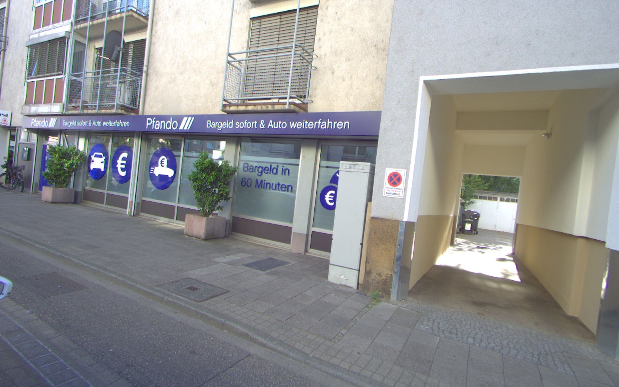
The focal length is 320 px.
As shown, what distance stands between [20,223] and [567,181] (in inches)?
439

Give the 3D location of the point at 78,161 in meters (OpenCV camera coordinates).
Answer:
(-7.87, -1.32, 10.75)

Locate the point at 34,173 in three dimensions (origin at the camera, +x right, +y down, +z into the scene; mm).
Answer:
(-11042, -1077, 12690)

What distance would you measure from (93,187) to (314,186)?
9432 mm

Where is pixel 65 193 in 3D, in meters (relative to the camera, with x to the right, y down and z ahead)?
(-8.29, -0.28, 10.73)

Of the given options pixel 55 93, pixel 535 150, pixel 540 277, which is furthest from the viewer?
pixel 55 93

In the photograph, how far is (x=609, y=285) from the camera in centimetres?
359

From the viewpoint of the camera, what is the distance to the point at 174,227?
8.57m

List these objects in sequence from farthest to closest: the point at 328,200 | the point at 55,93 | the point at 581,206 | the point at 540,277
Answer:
the point at 55,93, the point at 540,277, the point at 328,200, the point at 581,206

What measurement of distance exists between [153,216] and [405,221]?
7.62m

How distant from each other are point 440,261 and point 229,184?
5.93 m

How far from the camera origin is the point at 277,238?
728cm

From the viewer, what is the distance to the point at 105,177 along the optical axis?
11892mm

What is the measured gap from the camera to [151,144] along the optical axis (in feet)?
32.2

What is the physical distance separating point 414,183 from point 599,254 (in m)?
2.73

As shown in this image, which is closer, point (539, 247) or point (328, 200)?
point (328, 200)

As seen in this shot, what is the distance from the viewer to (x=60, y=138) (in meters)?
12.1

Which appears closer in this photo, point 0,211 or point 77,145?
point 0,211

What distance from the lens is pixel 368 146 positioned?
20.8 ft

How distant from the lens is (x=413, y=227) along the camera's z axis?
14.9 feet

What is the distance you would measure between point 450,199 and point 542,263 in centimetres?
316

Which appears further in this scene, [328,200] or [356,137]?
[328,200]

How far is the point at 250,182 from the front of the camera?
8.23 meters
